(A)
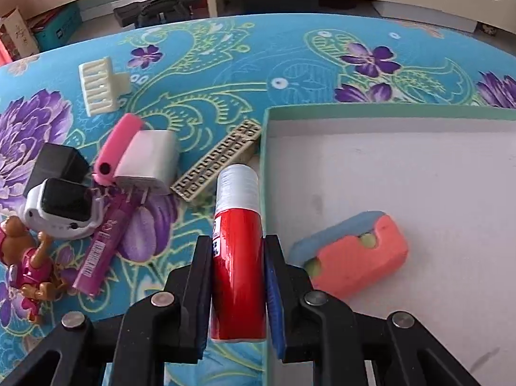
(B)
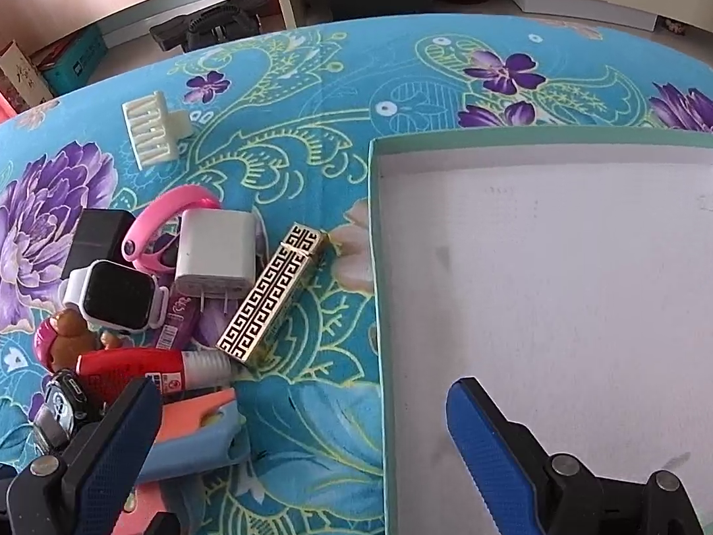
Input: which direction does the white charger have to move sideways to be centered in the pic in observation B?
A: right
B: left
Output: A
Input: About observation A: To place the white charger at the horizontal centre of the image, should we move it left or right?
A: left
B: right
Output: B
